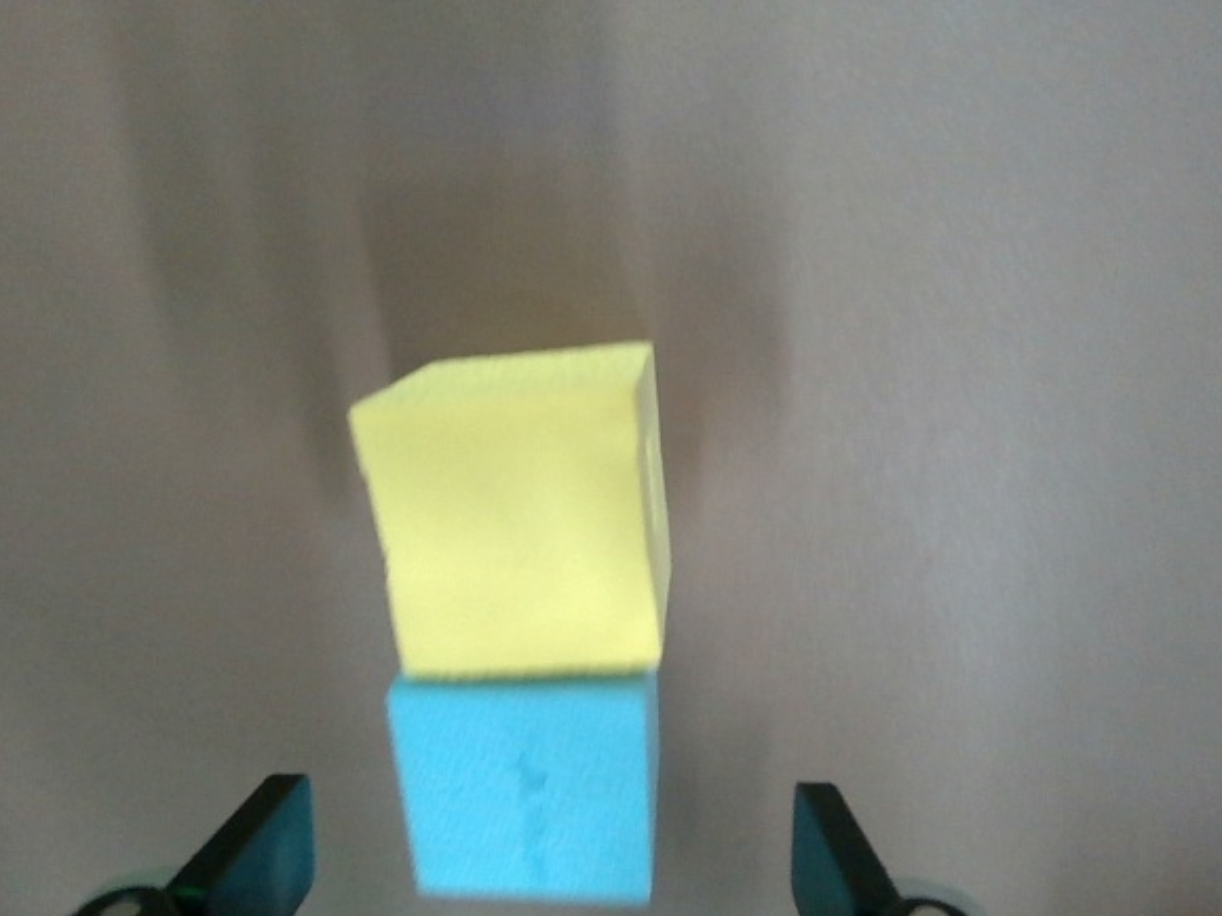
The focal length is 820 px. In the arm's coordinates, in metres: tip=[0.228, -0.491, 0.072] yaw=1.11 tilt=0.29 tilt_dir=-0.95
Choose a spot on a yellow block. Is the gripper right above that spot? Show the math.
Yellow block: at (522, 509)
Spot straight below the gripper: (570, 766)
Error right in the image ≈ -0.007 m
Error up in the image ≈ 0.060 m
Image right, in the arm's axes = (cos(yaw), sin(yaw)) = (cos(1.11), sin(1.11)) = (0.445, 0.896)
Image up, in the arm's axes = (-sin(yaw), cos(yaw)) = (-0.896, 0.445)
Move = error right * image right + error up * image up = -0.007 * (0.445, 0.896) + 0.060 * (-0.896, 0.445) = (-0.057, 0.020) m
New position = tip + move = (0.228, -0.491) + (-0.057, 0.020) = (0.171, -0.471) m
Length of the move = sqrt((-0.057)^2 + 0.020^2) = 0.060 m
Lined up (within 0.02 m)? 0.060 >= 0.02, so no
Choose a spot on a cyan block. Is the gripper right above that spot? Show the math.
Cyan block: at (526, 784)
Spot straight below the gripper: (570, 766)
Error right in the image ≈ -0.011 m
Error up in the image ≈ -0.005 m
Image right, in the arm's axes = (cos(yaw), sin(yaw)) = (cos(1.11), sin(1.11)) = (0.445, 0.896)
Image up, in the arm's axes = (-sin(yaw), cos(yaw)) = (-0.896, 0.445)
Move = error right * image right + error up * image up = -0.011 * (0.445, 0.896) + (-0.005) * (-0.896, 0.445) = (0.000, -0.012) m
New position = tip + move = (0.228, -0.491) + (0.000, -0.012) = (0.228, -0.503) m
Length of the move = sqrt(0.000^2 + (-0.012)^2) = 0.012 m
Lined up (within 0.02 m)? 0.012 < 0.02, so yes
